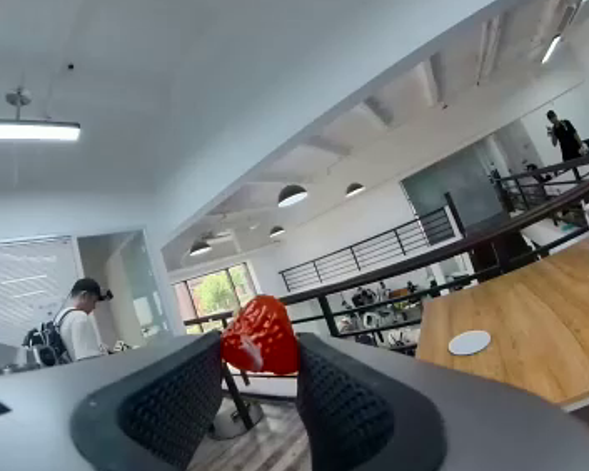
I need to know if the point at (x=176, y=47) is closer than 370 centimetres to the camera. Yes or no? yes
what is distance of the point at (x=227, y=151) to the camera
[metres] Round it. approx. 2.17 metres
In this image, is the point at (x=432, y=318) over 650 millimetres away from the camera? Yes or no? yes
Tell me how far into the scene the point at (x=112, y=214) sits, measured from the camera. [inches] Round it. approx. 101 inches
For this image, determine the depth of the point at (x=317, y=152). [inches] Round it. approx. 225 inches
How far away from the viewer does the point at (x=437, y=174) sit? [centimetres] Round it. approx. 605 centimetres
